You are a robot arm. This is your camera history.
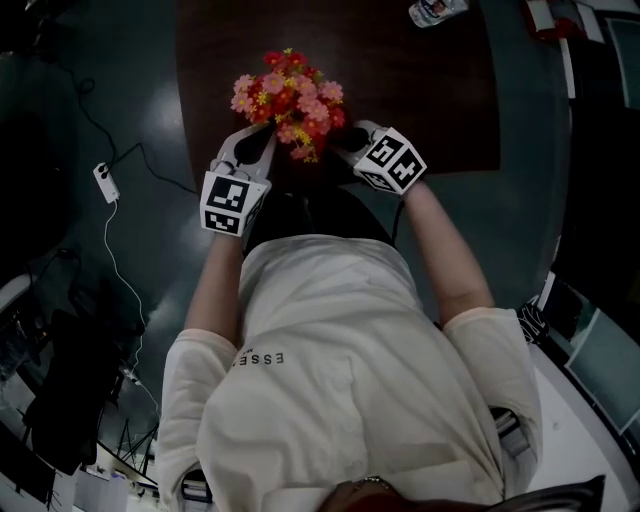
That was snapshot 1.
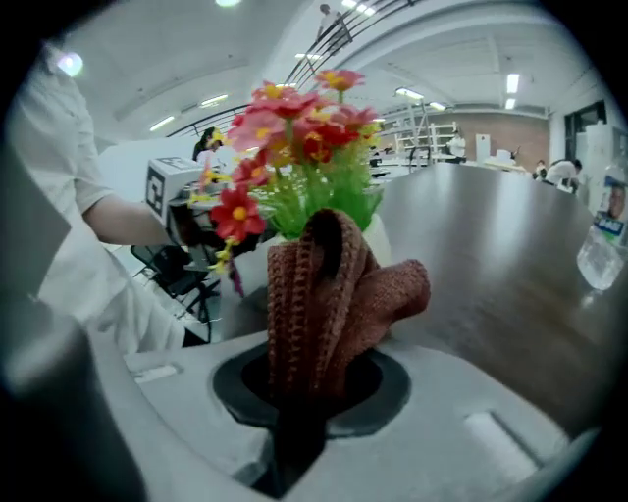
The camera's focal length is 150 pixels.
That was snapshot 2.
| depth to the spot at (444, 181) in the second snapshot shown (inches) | 16.0 |
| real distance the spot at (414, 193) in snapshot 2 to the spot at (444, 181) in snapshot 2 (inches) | 7.2 |
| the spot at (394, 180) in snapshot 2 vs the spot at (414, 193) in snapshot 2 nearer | spot at (414, 193) in snapshot 2 |
